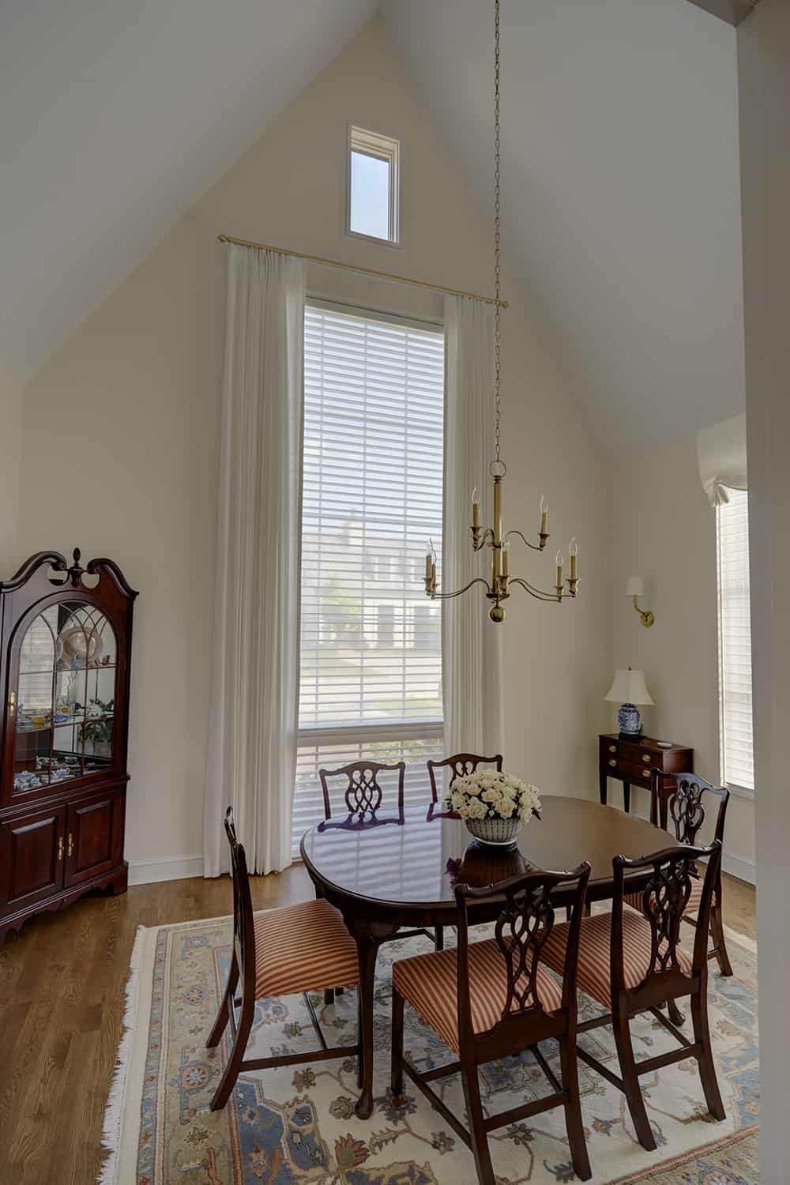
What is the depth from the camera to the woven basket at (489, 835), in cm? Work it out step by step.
Edge pixels: (465, 825), (522, 825)
Real span parallel to the image plane ~ 22.5 cm
Span in the image = 522 - 465 = 57 px
Focal length ~ 630 px
Depth = focal length * real span / span in the image = 630 * 22.5 / 57 = 248.7 cm
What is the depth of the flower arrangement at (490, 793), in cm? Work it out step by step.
Edge pixels: (449, 797), (540, 800)
Real span parallel to the image plane ~ 35.1 cm
Span in the image = sqrt((540 - 449)**2 + (800 - 797)**2) = 91 px
Depth = focal length * real span / span in the image = 630 * 35.1 / 91 = 243.0 cm
